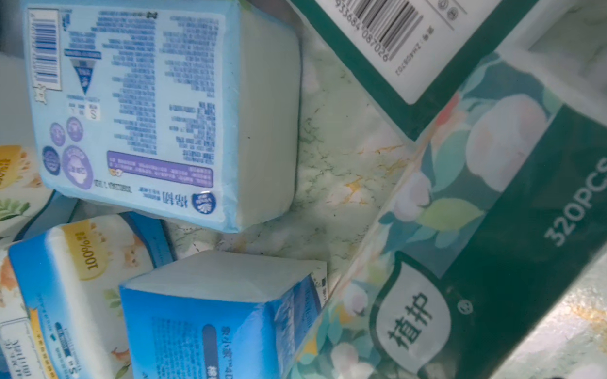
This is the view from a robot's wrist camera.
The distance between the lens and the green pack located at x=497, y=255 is 0.08 meters.
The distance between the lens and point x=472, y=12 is 0.10 meters.
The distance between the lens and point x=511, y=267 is 0.08 meters.
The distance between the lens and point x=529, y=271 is 0.07 meters.
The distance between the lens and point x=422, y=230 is 0.09 meters.
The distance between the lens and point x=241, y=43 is 0.16 meters.
